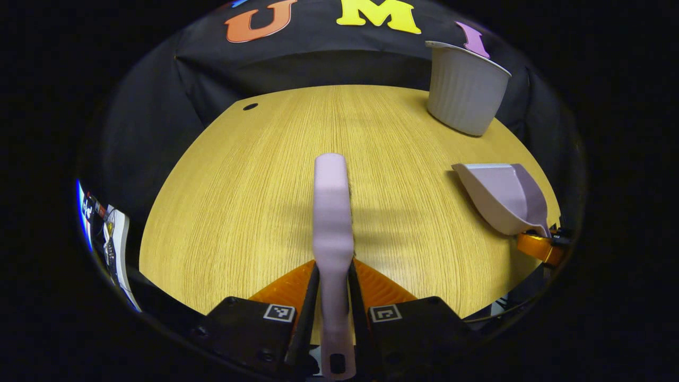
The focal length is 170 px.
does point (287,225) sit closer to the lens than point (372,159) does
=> yes
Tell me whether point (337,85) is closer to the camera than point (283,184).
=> no
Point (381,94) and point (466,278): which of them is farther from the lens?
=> point (381,94)
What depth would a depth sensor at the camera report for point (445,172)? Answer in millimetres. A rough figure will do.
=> ~220mm
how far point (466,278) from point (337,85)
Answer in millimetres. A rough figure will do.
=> ~660mm
